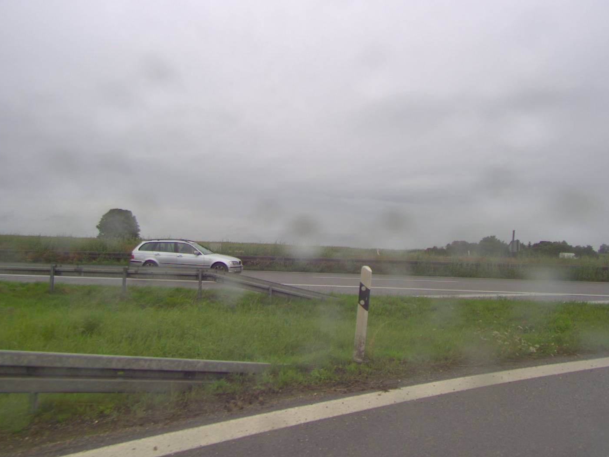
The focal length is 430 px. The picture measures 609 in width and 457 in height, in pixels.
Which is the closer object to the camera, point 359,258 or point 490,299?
point 490,299

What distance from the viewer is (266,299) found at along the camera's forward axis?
10412 mm

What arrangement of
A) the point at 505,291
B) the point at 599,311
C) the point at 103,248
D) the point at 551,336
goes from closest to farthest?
the point at 551,336
the point at 599,311
the point at 505,291
the point at 103,248

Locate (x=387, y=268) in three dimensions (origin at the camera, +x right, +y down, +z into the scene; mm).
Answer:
(4355, 2035, 22875)

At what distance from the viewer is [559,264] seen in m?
22.8

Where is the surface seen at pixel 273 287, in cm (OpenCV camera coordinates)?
(-78, 141, 1063)

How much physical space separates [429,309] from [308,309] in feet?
9.16

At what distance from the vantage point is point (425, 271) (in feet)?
74.3

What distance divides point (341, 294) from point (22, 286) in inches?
333

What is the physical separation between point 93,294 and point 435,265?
699 inches

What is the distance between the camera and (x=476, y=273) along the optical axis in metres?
22.7

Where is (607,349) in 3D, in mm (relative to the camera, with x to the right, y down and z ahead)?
(4369, 1688, 6474)

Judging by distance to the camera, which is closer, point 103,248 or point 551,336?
point 551,336

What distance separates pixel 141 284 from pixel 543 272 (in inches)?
798

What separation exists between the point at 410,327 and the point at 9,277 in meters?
10.9

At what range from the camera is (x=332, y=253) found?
24381mm

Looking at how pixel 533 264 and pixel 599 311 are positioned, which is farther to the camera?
pixel 533 264

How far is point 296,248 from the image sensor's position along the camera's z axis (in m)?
24.4

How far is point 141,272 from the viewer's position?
10776mm

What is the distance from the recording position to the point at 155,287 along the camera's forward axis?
1101 cm

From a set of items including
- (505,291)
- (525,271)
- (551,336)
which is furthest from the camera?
(525,271)

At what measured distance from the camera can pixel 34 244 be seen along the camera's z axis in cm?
2375

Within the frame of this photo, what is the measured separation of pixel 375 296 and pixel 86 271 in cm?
753
